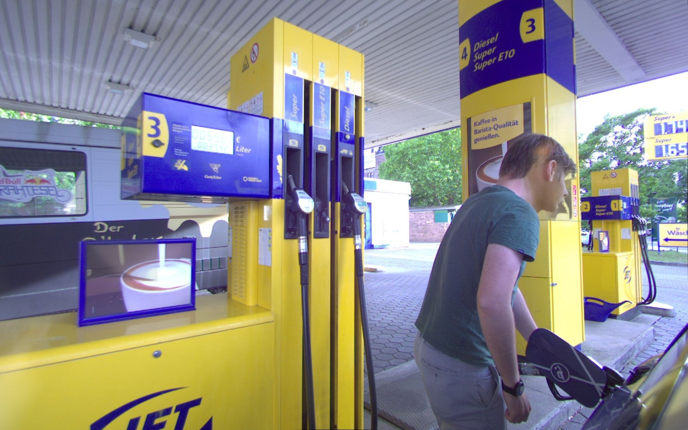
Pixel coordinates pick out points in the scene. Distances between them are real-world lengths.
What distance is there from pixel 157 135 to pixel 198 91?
0.33 m

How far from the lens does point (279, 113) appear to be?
1.69m

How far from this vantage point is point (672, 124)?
1628 centimetres

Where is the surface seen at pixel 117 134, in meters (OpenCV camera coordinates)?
(-2.92, -0.97, 4.69)

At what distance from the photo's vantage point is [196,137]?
1.23 m

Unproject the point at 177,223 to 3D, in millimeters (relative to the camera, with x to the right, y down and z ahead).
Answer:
(-2224, 169, 4881)

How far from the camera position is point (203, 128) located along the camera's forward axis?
1.26 metres

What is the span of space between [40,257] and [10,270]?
29 centimetres

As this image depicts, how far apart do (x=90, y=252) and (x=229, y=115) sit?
3.95 m

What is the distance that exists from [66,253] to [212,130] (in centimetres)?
386

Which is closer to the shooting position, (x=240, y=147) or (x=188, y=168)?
(x=188, y=168)

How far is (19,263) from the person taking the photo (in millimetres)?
3961

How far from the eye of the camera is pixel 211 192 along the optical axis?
1.46 meters

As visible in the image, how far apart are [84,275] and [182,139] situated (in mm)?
3945

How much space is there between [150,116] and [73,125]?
13.6ft

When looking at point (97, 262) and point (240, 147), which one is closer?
point (240, 147)

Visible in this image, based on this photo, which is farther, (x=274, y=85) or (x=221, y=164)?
(x=274, y=85)

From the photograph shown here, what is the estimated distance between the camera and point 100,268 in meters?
4.42

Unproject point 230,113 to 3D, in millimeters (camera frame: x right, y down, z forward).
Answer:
(-404, -351, 1326)

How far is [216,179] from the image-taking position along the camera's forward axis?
1270 mm

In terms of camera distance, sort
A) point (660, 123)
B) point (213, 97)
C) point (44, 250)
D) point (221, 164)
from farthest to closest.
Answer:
point (660, 123)
point (44, 250)
point (221, 164)
point (213, 97)

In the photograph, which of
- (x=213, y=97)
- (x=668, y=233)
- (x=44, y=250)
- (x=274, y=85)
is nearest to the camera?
(x=213, y=97)

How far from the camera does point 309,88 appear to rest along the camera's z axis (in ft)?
4.89
